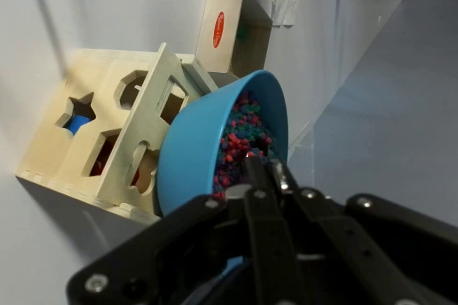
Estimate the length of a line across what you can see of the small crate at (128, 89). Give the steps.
True span ≈ 13.7 cm
Edge pixels: (84, 201), (151, 52)
Span in pixels = √((151 − 84)² + (201 − 52)²) = 163 px
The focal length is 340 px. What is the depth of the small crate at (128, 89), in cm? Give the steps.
Distance = focal length × true span ÷ span in pixels = 340 × 13.7 ÷ 163 = 28.6 cm
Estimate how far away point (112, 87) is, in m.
0.302
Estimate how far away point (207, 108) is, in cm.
24.5
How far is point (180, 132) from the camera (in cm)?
25.3
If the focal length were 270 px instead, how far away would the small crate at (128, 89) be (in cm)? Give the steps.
Distance = focal length × true span ÷ span in pixels = 270 × 13.7 ÷ 163 = 22.7 cm
